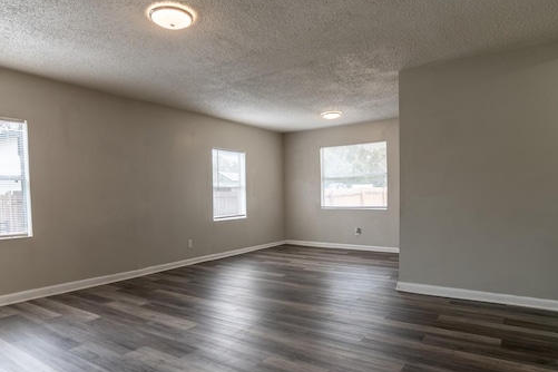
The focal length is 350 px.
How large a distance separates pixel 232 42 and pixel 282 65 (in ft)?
2.62

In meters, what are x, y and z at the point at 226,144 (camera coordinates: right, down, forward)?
(-1.03, -0.80, 6.88)

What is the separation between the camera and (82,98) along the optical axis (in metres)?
4.57

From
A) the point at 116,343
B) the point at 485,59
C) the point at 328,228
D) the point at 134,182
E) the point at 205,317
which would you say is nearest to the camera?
the point at 116,343

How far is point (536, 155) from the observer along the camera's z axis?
12.0 feet

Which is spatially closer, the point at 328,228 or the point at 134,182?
the point at 134,182

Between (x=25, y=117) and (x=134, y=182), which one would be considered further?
(x=134, y=182)

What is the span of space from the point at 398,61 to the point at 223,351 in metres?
3.43

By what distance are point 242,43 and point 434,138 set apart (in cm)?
237

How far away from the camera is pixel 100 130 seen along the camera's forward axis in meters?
4.76

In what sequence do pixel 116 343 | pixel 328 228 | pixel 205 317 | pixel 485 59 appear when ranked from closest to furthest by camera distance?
pixel 116 343 → pixel 205 317 → pixel 485 59 → pixel 328 228

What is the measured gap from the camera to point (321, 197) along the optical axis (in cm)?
793

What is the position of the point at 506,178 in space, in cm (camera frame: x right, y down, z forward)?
(231, -6, 376)

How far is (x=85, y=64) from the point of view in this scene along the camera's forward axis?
12.4 feet

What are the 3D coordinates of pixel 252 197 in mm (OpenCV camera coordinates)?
(-582, 261, 7495)

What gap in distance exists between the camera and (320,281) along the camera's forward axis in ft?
15.4

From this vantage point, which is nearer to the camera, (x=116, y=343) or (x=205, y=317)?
(x=116, y=343)

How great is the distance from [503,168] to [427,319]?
69.2 inches

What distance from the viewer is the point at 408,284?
4.19m

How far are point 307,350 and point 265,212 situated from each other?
5.32m

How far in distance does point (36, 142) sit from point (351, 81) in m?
3.93

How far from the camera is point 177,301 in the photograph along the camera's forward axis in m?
3.83

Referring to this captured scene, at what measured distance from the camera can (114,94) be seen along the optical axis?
4924mm
